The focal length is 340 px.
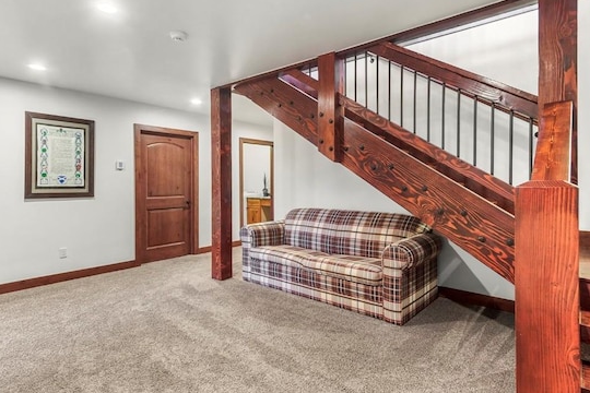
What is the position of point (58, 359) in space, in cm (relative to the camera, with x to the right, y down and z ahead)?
(-150, 103, 221)

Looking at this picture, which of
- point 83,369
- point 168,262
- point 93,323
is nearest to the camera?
point 83,369

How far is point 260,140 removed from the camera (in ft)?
20.9

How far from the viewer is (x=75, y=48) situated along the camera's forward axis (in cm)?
276

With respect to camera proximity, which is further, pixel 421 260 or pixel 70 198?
pixel 70 198

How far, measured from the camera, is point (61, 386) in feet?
6.34

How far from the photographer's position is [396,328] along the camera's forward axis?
2.65 metres

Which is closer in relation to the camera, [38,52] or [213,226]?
[38,52]

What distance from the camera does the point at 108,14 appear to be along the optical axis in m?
2.19

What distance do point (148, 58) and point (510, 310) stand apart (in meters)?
3.81

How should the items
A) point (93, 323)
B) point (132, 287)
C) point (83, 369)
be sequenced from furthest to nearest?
point (132, 287) → point (93, 323) → point (83, 369)

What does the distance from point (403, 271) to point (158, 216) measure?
3579 mm

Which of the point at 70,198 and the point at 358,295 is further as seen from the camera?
the point at 70,198

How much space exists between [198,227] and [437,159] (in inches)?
154

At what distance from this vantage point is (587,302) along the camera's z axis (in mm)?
1512

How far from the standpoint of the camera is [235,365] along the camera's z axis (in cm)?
214

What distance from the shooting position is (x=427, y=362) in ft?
7.03

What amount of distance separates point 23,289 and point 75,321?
1387 mm

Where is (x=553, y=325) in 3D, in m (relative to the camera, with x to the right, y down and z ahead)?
(0.77, 0.38, 1.04)

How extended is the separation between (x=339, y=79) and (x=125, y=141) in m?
3.09

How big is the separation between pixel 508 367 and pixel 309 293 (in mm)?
1679

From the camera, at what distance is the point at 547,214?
104cm

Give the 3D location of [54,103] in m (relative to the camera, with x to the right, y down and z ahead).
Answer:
(-2.75, -1.07, 3.87)
